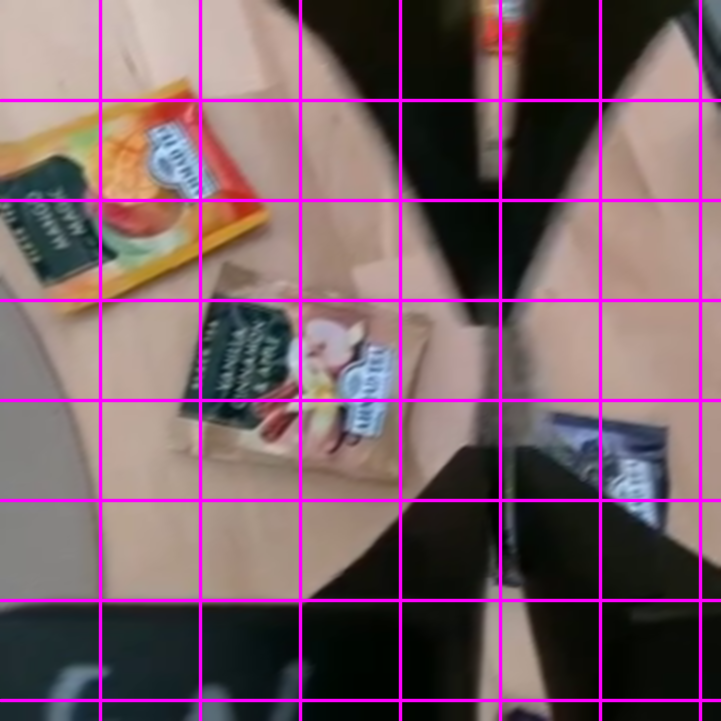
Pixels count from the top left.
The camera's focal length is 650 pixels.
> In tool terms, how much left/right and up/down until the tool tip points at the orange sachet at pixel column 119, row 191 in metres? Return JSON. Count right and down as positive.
{"right_m": -0.121, "down_m": -0.036}
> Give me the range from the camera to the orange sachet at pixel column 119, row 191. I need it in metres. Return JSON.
{"answer_m": 0.220}
